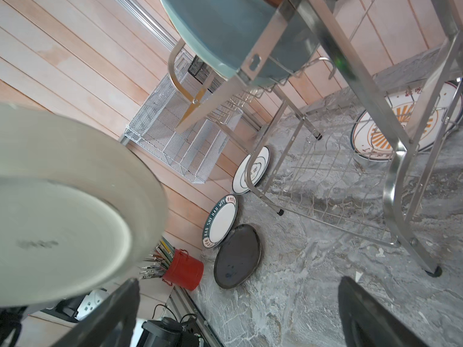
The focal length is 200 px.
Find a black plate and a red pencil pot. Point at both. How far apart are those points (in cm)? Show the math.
Black plate: pixel (240, 251), depth ≈ 56.7 cm
Red pencil pot: pixel (183, 273), depth ≈ 64.3 cm
Offset across the image ≈ 20.1 cm
Depth offset = 64.3 − 56.7 = 7.6 cm
Straight-line distance = √(offset across the image² + depth offset²) = √(20.1² + 7.6²) = 21.5 cm
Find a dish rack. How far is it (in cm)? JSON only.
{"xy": [372, 211], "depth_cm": 35.5}
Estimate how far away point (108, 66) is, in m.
0.712
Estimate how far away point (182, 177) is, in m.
0.828
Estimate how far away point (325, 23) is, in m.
0.148
